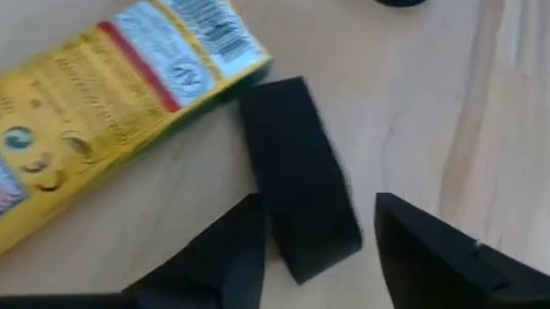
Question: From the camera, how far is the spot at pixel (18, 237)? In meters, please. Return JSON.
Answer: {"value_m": 0.091}

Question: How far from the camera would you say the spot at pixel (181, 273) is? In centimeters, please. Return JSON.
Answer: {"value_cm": 6.5}

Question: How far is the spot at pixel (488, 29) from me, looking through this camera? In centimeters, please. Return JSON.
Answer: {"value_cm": 16.2}

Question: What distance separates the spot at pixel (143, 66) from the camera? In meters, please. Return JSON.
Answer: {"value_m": 0.104}

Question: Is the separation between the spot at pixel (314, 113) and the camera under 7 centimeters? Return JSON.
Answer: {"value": false}

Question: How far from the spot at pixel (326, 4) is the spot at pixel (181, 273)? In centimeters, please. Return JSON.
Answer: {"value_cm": 11.4}

